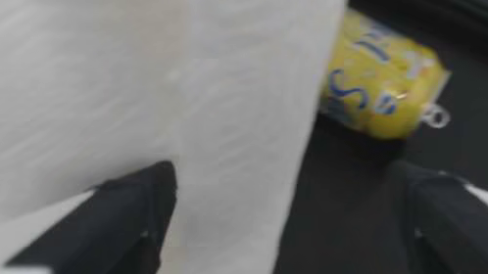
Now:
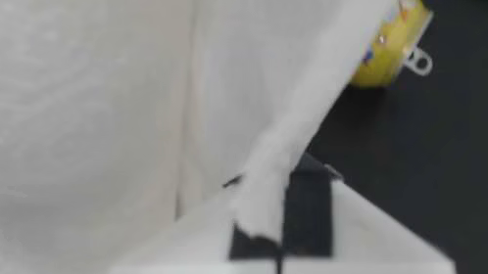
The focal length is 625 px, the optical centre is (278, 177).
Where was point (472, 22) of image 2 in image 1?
[481, 83]
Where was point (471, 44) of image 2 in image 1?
[481, 102]
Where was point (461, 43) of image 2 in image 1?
[471, 101]
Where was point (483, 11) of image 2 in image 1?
out of view
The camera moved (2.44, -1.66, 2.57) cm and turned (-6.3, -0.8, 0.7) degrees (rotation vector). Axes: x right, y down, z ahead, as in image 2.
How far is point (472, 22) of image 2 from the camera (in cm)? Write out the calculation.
Same point in image 1: (481, 83)
Lens distortion: small
Without the rotation = (481, 83) rotated by (6.3, 0.8, -0.7) degrees = (494, 8)
Disparity in x = 494 − 472 = 22 px
Pixels from centre = 494 − 278 = 216 px
Depth = (focal length × move right − pixels from centre × move ahead) / disparity = (625 × 2.44 − 216 × 2.57) / 22 = (1525 − 555.12) / 22 = 969.88 / 22 = 44.1 cm
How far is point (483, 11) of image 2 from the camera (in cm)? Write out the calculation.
Same point in image 1: out of view, so can't triangulate
Depth ≈ 44.9 cm
